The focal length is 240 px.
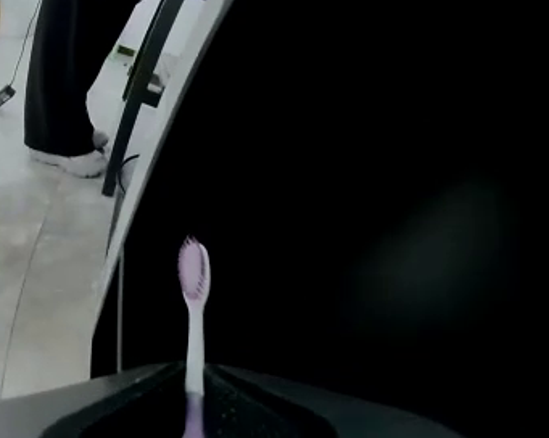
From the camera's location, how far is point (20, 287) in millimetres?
304

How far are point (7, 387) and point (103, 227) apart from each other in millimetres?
450

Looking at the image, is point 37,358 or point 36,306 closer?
point 37,358

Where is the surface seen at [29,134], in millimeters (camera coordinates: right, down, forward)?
(-711, -294, 485)

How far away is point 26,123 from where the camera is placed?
1.524 feet

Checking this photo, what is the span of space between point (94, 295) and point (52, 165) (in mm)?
505

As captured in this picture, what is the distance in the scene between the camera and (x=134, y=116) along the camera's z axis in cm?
52.8

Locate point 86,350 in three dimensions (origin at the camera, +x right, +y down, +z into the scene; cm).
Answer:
(-34.5, 25.0, 32.5)

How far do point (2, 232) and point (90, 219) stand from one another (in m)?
0.237

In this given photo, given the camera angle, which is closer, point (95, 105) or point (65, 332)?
point (65, 332)

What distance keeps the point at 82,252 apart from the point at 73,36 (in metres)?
0.534

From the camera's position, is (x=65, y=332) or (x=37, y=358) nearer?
(x=37, y=358)

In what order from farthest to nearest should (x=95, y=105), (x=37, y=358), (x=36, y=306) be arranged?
(x=95, y=105)
(x=36, y=306)
(x=37, y=358)

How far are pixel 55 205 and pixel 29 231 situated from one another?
0.118 metres

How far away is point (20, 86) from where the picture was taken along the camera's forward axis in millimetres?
728

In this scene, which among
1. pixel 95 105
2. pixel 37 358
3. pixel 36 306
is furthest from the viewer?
pixel 95 105

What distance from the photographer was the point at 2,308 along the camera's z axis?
25.4cm

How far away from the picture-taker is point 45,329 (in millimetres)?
295

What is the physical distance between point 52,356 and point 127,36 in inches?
123.23

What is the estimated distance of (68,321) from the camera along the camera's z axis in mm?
337

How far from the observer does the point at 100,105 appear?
41.68 inches

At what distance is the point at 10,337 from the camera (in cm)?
23.7

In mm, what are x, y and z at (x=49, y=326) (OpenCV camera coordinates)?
(-420, 203, 304)
